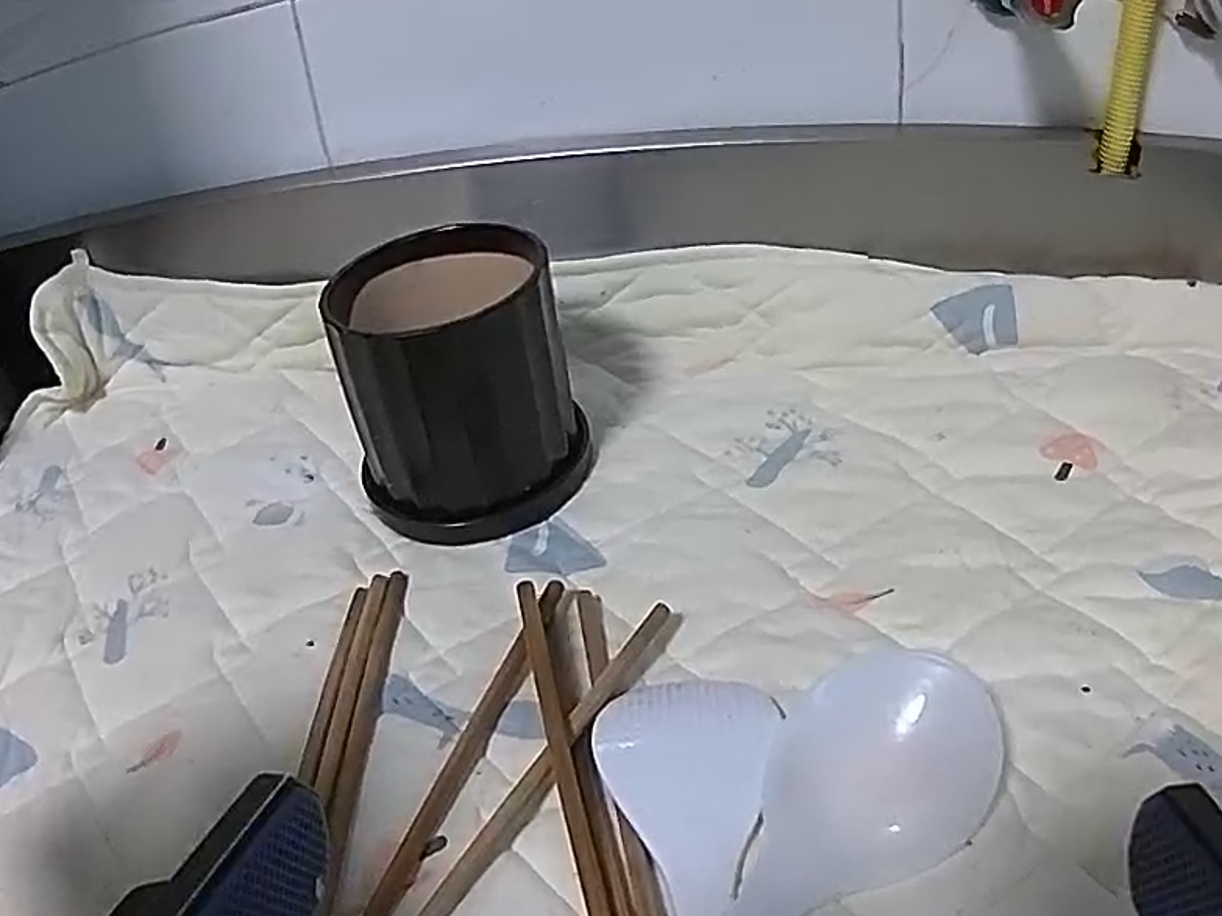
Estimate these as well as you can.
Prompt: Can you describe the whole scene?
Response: A cream quilted cloth printed with trees, leaves and other small shapes covers the surface, with a metallic strip and light tiled wall behind it. A dark container stands toward the back, while wooden chopsticks and two white utensils lie nearer the camera. Dark gripper fingers poke in at the bottom left and bottom right, and a yellow ribbed hose hangs at the top right.

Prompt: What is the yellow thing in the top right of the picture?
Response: It is a yellow ribbed hose or pipe.

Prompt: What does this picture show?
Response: It shows a dark ribbed cup-shaped container, several wooden chopsticks and two white plastic utensils on a cream quilted cloth.

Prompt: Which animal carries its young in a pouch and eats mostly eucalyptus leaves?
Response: The koala does.

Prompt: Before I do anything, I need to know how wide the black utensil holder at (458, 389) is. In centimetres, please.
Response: 9.8 centimeters.

